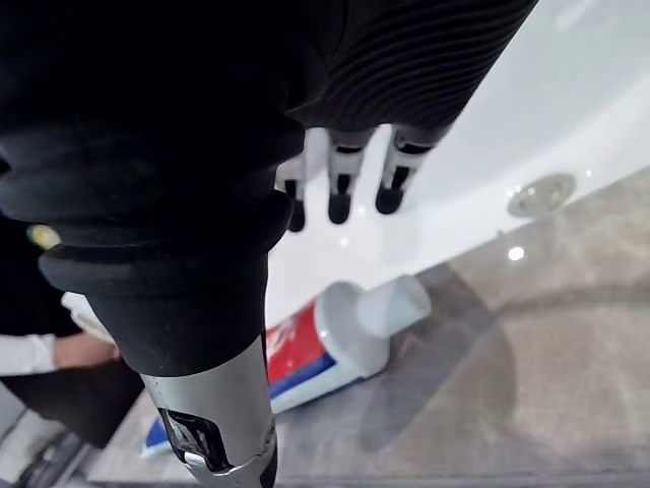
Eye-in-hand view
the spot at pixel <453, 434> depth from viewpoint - 113mm
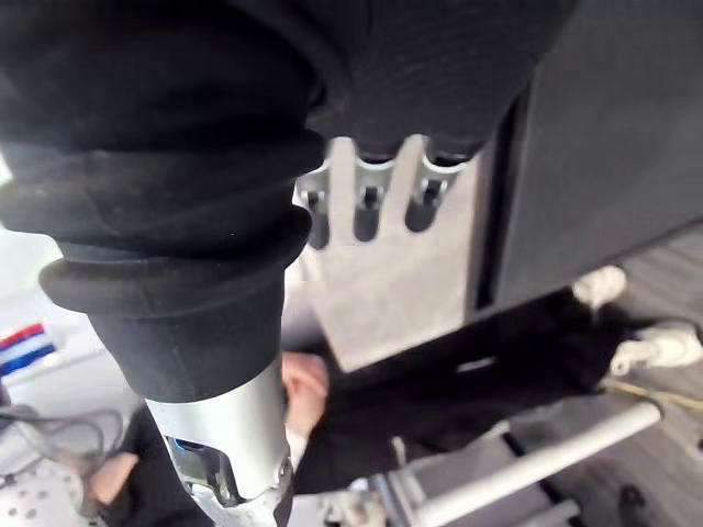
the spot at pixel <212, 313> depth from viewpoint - 62mm
